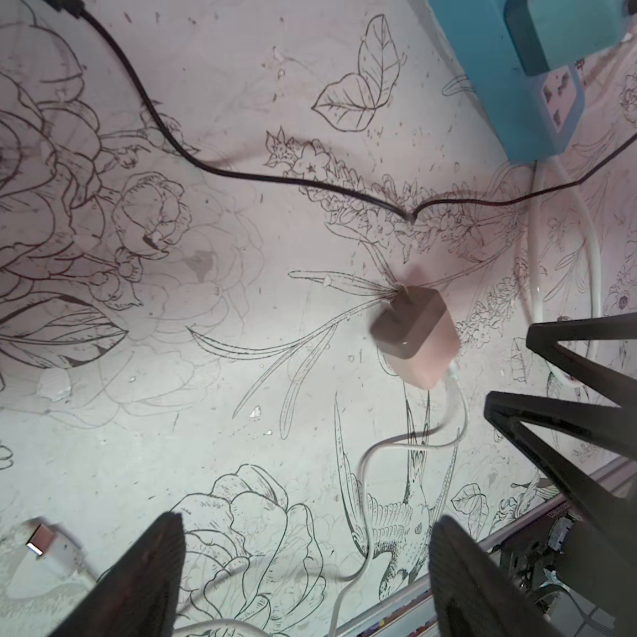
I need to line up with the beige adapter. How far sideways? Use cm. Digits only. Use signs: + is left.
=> -5.8
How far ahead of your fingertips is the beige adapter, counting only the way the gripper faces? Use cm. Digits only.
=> 12.2
